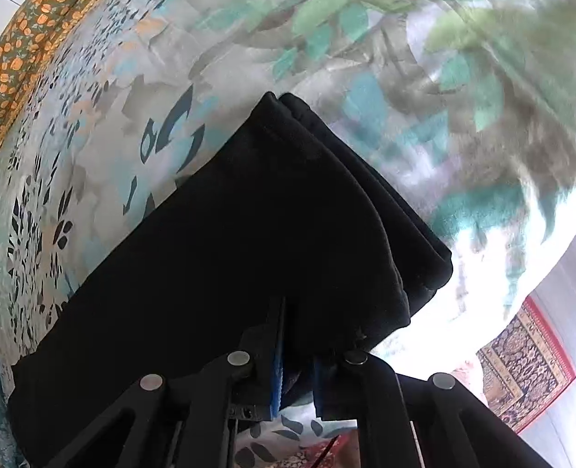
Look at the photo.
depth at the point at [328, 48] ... 6.1 in
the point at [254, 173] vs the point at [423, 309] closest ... The point at [423, 309]
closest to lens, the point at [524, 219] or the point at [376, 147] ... The point at [524, 219]
